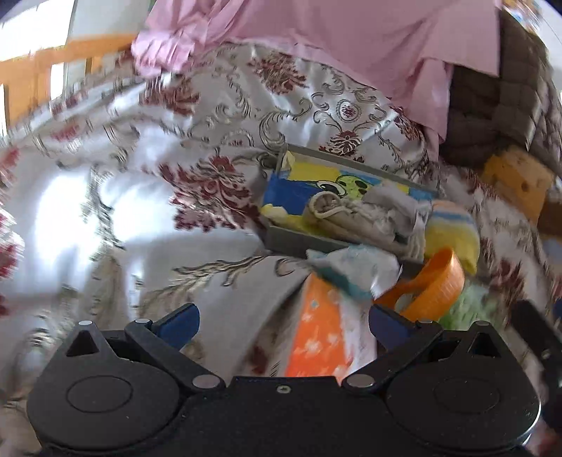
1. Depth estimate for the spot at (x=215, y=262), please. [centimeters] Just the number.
24.1
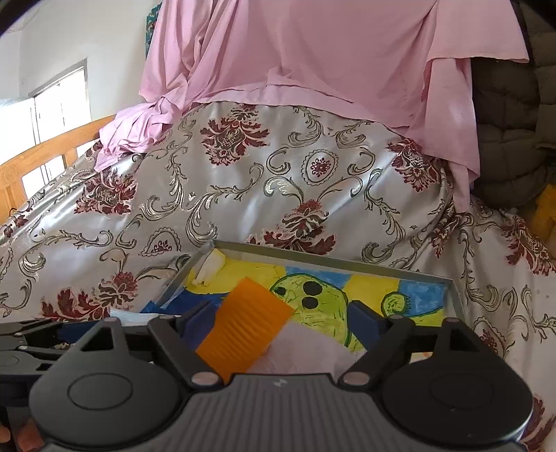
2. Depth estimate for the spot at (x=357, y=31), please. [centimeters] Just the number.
56.6
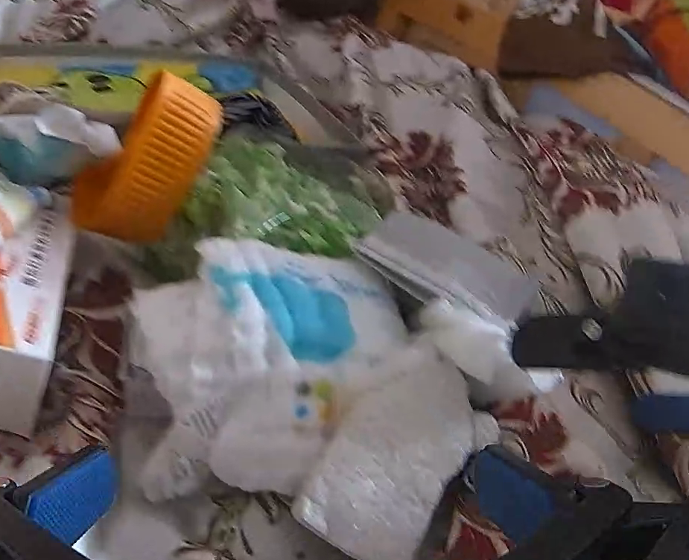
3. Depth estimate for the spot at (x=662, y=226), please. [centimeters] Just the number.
37.0
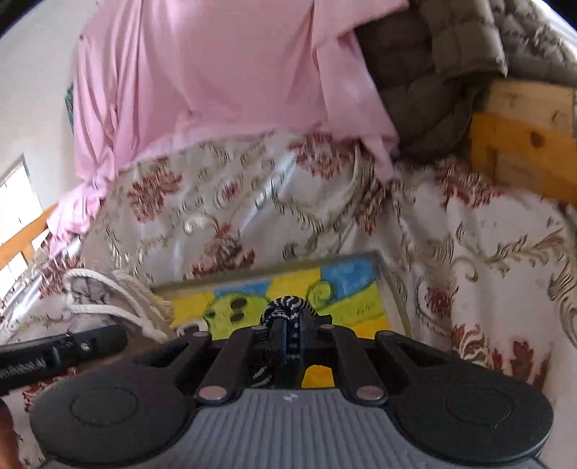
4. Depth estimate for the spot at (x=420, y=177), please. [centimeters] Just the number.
44.4
